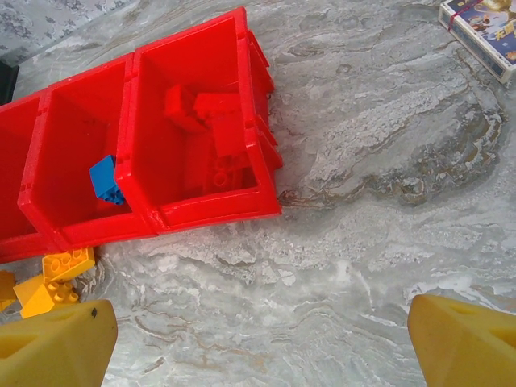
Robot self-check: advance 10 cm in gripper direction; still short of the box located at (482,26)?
yes
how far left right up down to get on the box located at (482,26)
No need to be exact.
right by 18 cm; up by 9 cm
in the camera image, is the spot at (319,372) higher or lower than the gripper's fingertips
lower
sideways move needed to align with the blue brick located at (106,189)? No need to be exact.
left by 16 cm
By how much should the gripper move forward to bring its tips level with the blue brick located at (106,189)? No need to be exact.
around 23 cm
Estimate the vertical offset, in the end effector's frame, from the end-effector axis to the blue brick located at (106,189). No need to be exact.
down by 6 cm
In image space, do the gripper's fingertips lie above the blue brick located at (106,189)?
no
